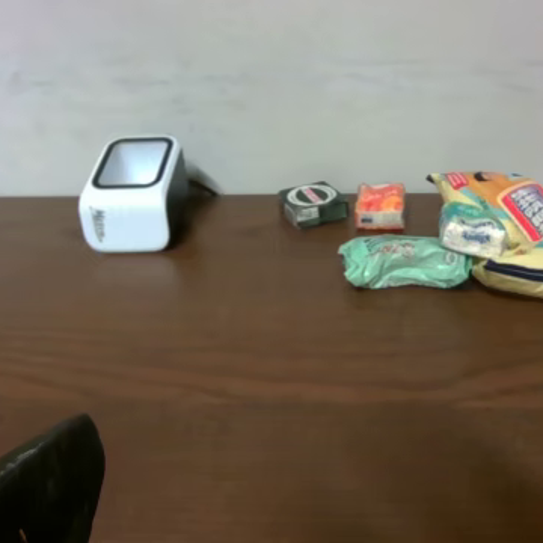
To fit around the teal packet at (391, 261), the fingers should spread 4.2 centimetres.
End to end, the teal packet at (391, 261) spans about 10.5 centimetres.
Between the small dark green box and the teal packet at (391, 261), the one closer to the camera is the teal packet.
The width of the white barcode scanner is 10.1 centimetres.
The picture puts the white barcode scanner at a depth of 46.9 centimetres.
